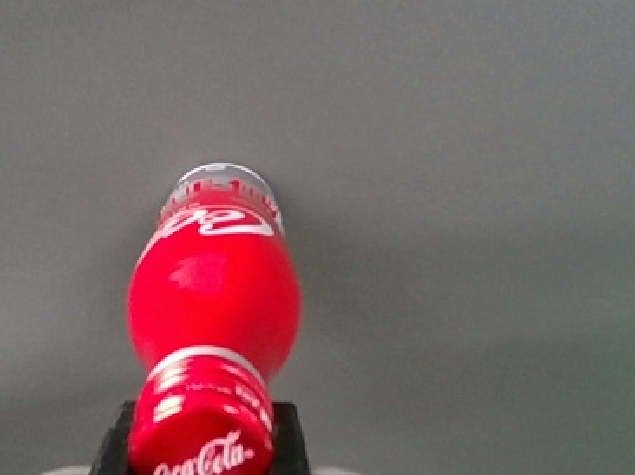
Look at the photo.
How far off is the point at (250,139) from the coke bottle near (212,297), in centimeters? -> approx. 15 cm
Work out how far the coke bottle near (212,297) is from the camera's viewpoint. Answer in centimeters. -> approx. 16 cm
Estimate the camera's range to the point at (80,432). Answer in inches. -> approx. 13 in
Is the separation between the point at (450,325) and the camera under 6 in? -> no
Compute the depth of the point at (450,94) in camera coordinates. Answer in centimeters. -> approx. 31 cm
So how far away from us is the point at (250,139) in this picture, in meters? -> approx. 0.30 m
